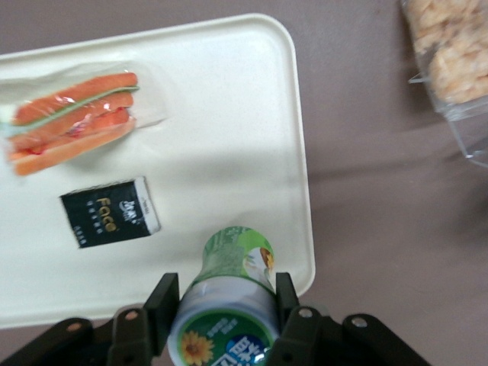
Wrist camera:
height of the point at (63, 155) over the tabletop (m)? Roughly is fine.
Its height is 0.08 m.
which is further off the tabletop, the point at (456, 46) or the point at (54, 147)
The point at (54, 147) is higher.
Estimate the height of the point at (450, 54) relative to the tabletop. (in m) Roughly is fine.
It's 0.05 m up.
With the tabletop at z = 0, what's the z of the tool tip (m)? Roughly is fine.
I'd estimate 0.14 m.
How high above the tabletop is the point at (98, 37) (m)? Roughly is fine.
It's 0.00 m up.
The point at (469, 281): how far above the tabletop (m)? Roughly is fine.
It's 0.00 m up.
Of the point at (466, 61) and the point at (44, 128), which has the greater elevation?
The point at (44, 128) is higher.
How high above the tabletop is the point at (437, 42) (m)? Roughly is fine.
It's 0.04 m up.
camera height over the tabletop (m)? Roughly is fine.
It's 0.28 m up.
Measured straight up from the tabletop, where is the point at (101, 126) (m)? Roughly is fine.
Its height is 0.05 m.
